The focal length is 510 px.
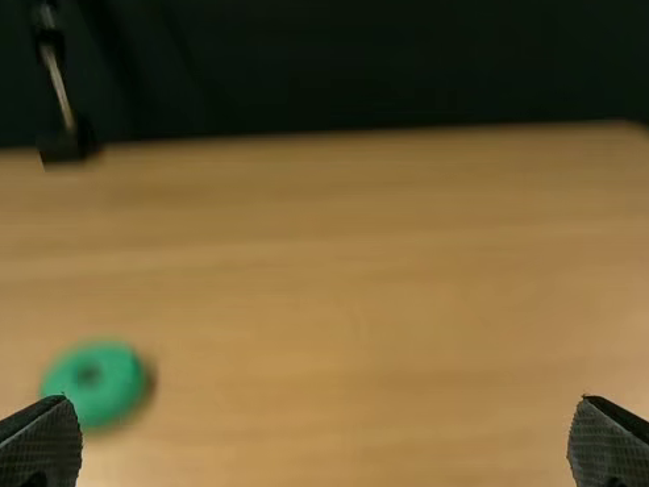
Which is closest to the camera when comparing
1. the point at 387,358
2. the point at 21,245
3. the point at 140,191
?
the point at 387,358

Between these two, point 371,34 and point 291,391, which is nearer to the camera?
point 291,391

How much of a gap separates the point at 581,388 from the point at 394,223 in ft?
0.70

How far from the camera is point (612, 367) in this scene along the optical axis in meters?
0.33

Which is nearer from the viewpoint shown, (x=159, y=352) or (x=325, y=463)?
(x=325, y=463)

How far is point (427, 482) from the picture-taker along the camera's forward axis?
26.4 centimetres

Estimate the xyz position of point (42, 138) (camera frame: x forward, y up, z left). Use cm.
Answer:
(56.1, 11.7, 31.3)

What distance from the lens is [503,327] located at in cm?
35.7

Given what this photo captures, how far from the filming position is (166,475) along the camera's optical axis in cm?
26.8

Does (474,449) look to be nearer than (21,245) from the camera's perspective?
Yes

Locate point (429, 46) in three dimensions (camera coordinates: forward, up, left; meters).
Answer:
(0.669, 0.260, -0.139)

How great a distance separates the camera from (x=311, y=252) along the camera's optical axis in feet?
1.42

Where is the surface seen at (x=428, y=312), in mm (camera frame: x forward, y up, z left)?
(369, -50, -75)

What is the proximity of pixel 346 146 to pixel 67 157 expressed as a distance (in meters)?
0.32

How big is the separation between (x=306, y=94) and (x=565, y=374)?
0.51 metres

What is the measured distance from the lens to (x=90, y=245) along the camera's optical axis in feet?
1.46

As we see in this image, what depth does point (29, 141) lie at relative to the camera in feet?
2.36

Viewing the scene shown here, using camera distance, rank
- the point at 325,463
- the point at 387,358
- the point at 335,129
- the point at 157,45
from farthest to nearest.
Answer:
the point at 335,129 → the point at 157,45 → the point at 387,358 → the point at 325,463

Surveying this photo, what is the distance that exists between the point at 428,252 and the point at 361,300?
0.09 meters

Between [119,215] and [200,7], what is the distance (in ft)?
1.03

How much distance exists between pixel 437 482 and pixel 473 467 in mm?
22

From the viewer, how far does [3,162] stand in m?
0.59

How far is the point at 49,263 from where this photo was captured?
1.392 feet
